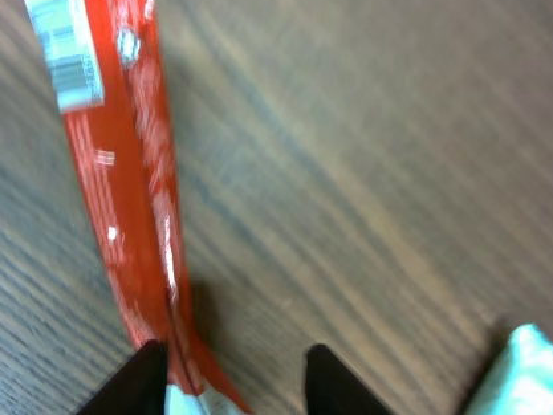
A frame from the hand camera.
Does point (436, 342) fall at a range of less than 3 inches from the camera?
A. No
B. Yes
A. No
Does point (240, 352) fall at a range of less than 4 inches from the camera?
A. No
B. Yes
A. No
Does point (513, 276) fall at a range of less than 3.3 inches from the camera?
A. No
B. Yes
A. No
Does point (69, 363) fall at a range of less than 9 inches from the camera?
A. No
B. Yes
B. Yes
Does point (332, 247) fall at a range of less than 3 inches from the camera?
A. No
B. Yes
A. No
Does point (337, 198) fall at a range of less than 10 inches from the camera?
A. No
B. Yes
B. Yes
